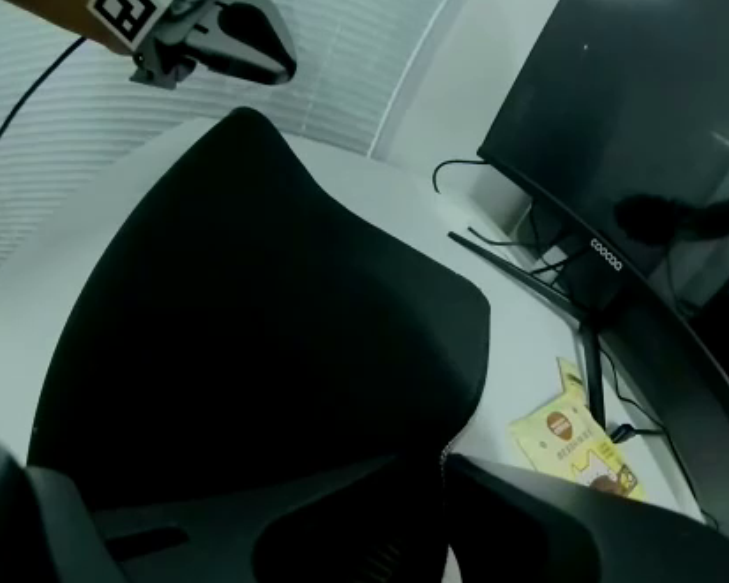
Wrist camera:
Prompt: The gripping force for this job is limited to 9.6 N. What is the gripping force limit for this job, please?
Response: 9.6 N

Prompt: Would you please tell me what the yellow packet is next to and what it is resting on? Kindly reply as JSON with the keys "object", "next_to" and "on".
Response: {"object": "yellow packet", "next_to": "monitor stand", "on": "white table"}

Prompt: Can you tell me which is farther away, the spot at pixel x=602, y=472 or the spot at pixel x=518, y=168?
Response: Looking at the spot at pixel x=602, y=472 and the spot at pixel x=518, y=168, the one further back is the spot at pixel x=518, y=168.

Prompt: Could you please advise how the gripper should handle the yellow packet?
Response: Grip it gently by an edge, without squeezing.

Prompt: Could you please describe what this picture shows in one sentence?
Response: A gripper's view of a white table with a large black item, a monitor on a stand and a yellow packet, with part of another robot arm and some blinds behind.

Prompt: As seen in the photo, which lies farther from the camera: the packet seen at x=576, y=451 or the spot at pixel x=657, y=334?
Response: When the packet seen at x=576, y=451 and the spot at pixel x=657, y=334 are compared by camera distance, the farther is the spot at pixel x=657, y=334.

